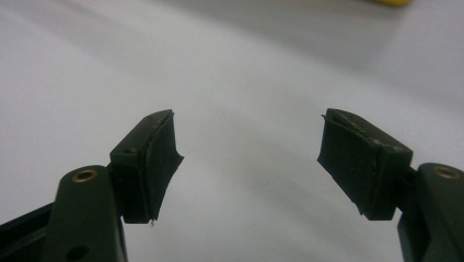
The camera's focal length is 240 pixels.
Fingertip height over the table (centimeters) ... 4.6
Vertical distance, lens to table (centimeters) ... 15.1
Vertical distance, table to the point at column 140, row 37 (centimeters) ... 0.0
